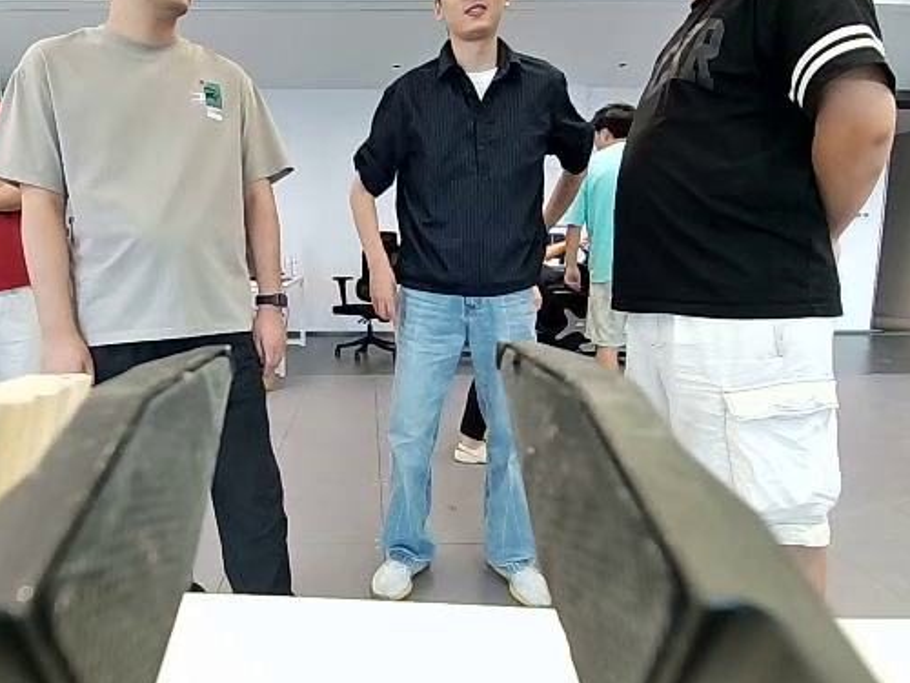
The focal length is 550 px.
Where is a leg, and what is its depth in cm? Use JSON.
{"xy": [432, 330], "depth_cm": 141.8}
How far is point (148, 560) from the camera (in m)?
0.067
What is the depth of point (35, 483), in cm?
6.2
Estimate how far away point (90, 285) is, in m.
0.973
